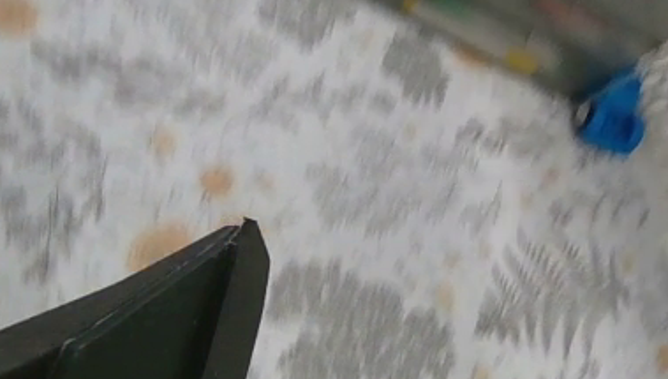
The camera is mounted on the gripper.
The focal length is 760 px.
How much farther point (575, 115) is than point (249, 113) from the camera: 5 inches.
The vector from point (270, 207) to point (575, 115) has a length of 11 inches.
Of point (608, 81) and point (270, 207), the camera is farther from point (608, 81).
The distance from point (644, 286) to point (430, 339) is 8 inches.
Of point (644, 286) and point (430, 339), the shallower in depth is point (430, 339).
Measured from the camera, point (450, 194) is 21 inches away.
